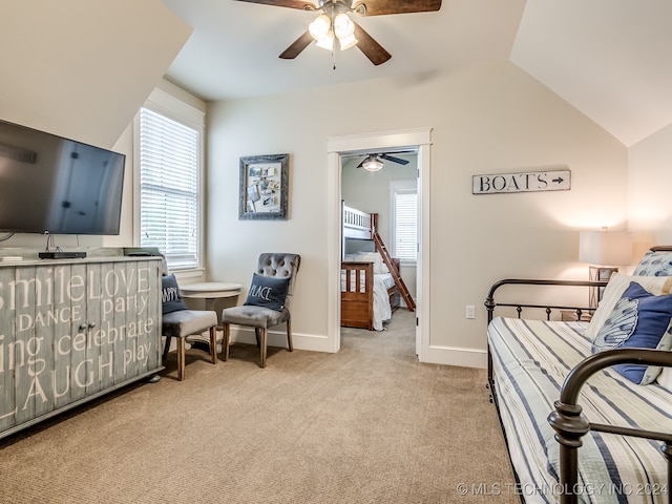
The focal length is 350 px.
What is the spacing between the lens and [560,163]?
2973 mm

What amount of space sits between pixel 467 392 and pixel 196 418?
1.90 metres

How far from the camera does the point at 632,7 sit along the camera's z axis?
5.82 feet

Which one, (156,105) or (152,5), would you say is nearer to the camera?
(152,5)

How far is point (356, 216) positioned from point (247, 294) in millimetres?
2362

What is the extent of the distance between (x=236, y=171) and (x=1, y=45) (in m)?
2.20

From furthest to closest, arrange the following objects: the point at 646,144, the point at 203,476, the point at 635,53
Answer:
the point at 646,144
the point at 635,53
the point at 203,476

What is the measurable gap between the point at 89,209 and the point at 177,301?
3.47 ft

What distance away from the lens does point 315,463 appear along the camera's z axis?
1767mm

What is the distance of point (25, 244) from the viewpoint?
2354 mm

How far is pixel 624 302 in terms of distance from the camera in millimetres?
1684

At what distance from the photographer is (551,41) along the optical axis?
245cm

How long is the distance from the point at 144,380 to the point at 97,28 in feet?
8.15

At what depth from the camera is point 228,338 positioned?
3348 millimetres

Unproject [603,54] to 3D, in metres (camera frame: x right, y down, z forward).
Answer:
(1.67, -1.24, 2.21)

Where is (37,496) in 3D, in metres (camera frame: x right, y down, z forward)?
(-1.28, 1.05, 1.52)

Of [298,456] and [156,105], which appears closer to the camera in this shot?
[298,456]

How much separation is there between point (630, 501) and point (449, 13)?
276 centimetres

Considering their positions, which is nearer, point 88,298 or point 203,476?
point 203,476

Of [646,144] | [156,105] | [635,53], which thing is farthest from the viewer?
[156,105]

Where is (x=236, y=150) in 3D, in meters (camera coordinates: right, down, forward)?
(-1.12, -1.14, 3.98)

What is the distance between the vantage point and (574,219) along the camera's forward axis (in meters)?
2.95

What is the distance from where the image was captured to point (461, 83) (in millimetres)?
3215
